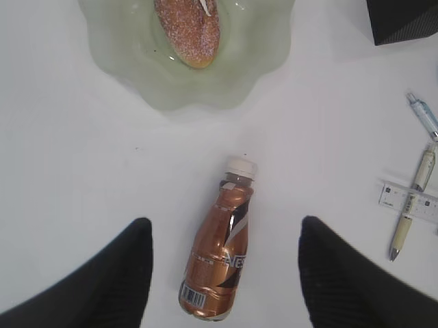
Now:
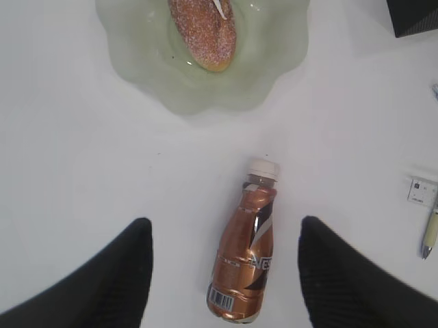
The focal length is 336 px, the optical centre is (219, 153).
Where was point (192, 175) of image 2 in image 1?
[170, 171]
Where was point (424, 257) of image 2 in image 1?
[392, 259]
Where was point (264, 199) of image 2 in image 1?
[240, 198]
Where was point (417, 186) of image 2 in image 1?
[388, 191]
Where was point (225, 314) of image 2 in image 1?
[196, 311]
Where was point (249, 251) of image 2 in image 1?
[223, 249]
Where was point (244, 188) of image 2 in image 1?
[221, 186]
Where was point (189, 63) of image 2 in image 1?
[171, 58]
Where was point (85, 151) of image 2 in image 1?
[59, 142]
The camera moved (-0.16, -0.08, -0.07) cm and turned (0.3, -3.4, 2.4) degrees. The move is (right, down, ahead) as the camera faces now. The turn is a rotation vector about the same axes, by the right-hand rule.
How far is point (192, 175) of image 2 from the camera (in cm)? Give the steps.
Match in image 1: (170, 171)
Lens distortion: small
Corrected for the turn = (170, 171) rotated by (-0.3, 3.4, -2.4) degrees = (191, 174)
Parallax in x = 191 - 192 = -1 px, too small to triangulate
Depth ≈ 39.3 cm
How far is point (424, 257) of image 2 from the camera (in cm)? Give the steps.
Match in image 1: (392, 259)
Lens distortion: small
Corrected for the turn = (392, 259) rotated by (-0.3, 3.4, -2.4) degrees = (423, 257)
Parallax in x = 423 - 424 = -1 px, too small to triangulate
Depth ≈ 38.7 cm
